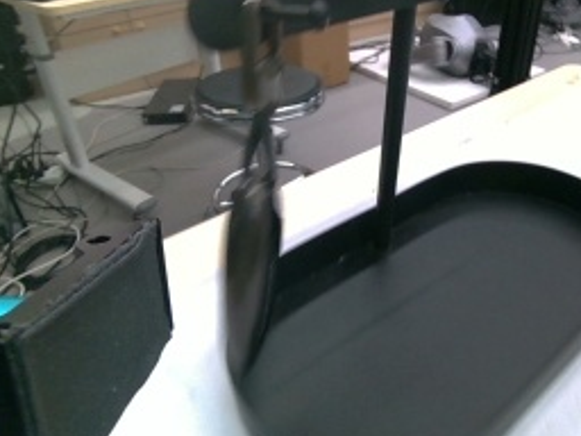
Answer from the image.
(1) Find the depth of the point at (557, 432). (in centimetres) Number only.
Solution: 22.3
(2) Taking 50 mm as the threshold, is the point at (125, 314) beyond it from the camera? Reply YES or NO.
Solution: YES
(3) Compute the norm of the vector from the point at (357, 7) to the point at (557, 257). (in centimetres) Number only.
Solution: 22.5
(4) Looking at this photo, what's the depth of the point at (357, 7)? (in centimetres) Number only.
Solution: 21.6
